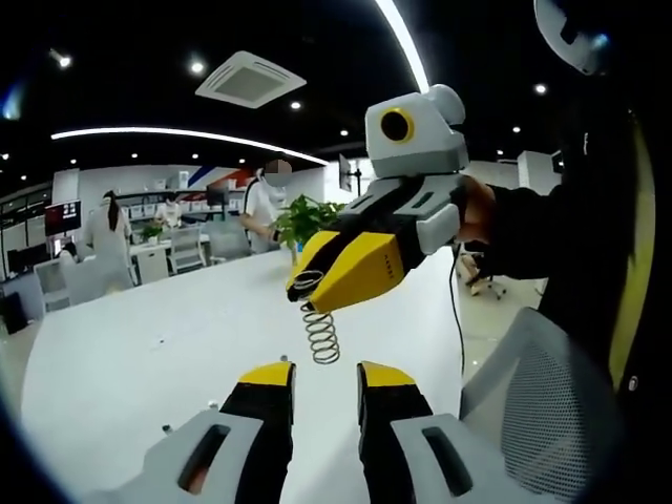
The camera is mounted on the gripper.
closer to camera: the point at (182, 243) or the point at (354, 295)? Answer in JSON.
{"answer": "point at (354, 295)"}
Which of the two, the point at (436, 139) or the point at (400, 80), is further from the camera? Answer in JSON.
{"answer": "point at (400, 80)"}
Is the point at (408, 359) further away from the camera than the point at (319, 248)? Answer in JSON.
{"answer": true}
